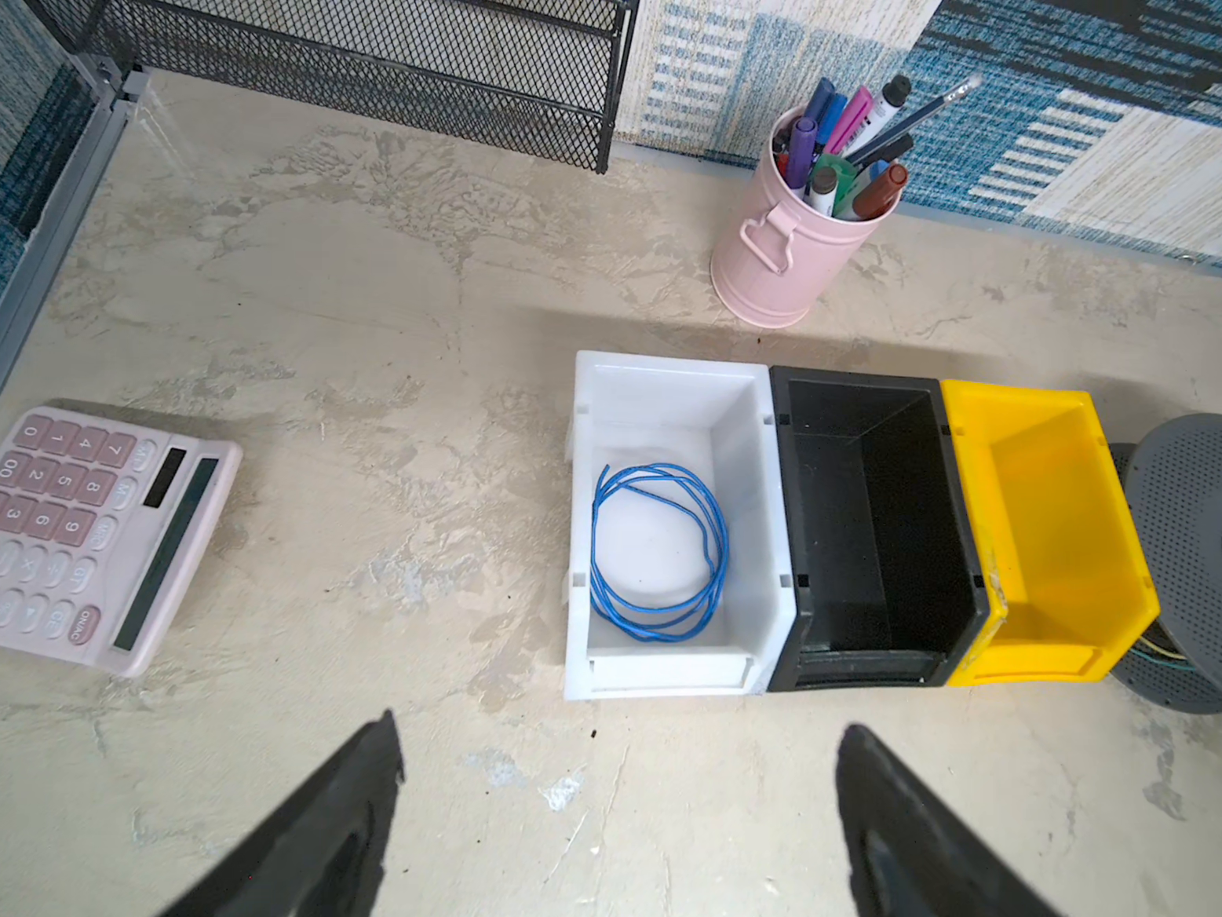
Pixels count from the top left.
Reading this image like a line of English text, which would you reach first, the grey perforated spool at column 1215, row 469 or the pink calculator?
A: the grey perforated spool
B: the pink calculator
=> B: the pink calculator
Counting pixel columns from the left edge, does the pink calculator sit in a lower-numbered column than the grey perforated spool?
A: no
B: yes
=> B: yes
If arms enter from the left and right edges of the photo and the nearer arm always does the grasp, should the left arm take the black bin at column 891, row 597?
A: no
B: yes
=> A: no
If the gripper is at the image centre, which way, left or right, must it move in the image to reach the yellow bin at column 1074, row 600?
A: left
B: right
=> B: right
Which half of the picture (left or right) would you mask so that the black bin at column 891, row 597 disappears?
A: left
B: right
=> B: right
